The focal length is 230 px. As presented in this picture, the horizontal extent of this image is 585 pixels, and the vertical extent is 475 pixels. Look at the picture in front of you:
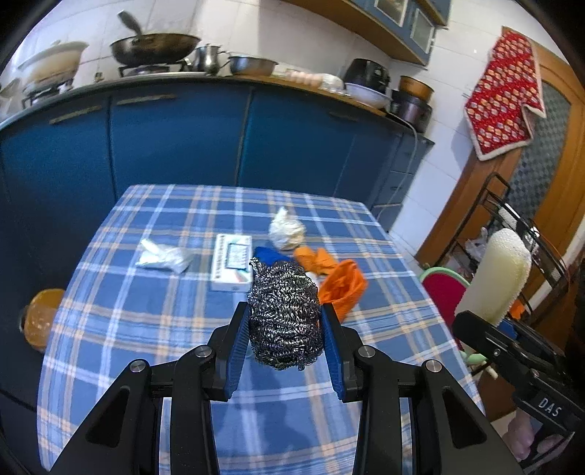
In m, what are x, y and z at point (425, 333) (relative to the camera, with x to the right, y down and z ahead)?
(0.206, 0.125, 0.274)

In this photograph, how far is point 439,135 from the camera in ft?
3.578

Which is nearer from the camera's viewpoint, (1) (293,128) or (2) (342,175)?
(1) (293,128)

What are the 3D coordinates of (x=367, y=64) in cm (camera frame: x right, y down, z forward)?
(40.6, -94.6, 80.5)

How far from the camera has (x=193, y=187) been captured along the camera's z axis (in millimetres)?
447

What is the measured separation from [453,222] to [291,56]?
138.4 centimetres

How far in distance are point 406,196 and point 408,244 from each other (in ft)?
1.195

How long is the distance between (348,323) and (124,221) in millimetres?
393

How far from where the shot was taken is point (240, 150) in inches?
24.60

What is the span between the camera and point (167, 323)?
216mm

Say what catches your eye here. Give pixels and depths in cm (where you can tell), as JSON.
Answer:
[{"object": "desk", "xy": [146, 314], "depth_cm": 21.6}, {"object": "white printed box", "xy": [232, 261], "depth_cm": 28.6}, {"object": "crumpled clear plastic wrapper", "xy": [164, 257]}, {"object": "steel-wool scourer", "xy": [283, 314], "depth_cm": 10.5}, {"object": "orange cloth", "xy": [338, 283], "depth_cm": 23.0}]

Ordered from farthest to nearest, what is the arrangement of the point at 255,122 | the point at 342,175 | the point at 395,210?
the point at 395,210 → the point at 342,175 → the point at 255,122

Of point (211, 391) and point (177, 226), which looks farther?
point (177, 226)

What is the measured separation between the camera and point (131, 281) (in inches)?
9.51

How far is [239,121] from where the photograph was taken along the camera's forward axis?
56.0 centimetres

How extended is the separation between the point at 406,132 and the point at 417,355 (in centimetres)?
115.7

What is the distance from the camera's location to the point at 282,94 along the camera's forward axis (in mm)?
561

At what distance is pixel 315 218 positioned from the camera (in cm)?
44.9
